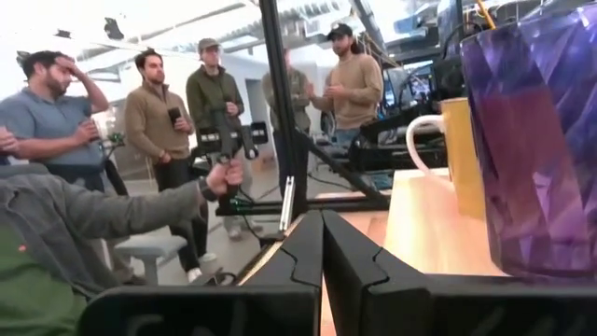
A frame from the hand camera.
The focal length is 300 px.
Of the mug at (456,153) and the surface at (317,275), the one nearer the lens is the surface at (317,275).
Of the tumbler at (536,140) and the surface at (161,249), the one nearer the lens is the tumbler at (536,140).
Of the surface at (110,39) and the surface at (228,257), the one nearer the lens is the surface at (228,257).
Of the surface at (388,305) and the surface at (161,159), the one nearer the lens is the surface at (388,305).
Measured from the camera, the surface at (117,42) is 4100 millimeters away.
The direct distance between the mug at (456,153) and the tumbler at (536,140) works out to 135 millimeters.
